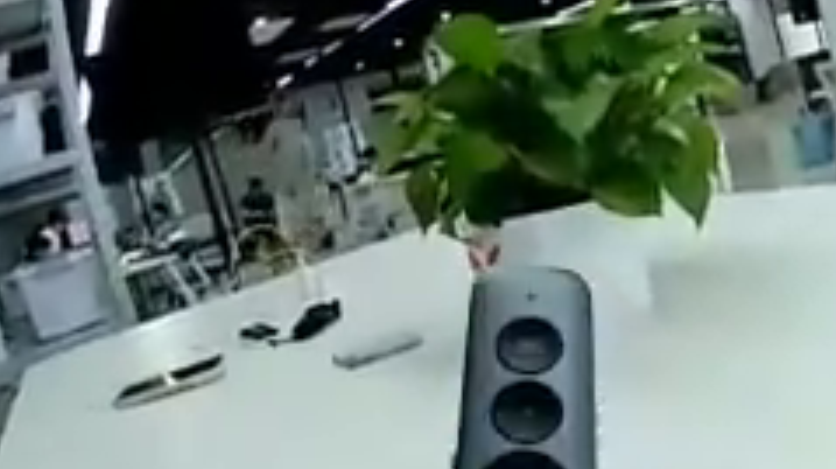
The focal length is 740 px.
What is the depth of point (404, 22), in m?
5.608
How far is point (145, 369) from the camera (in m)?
1.070
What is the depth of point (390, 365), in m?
0.787
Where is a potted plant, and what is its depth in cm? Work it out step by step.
Location: (554, 131)
Opposite edges: (450, 67), (712, 184)
Span in pixels = √((712 - 450)² + (184 - 67)²) = 287 px
Actual span ≈ 27.5 cm
Distance from the camera = focal length · actual span / span in pixels = 740 · 27.5 / 287 = 70.9 cm
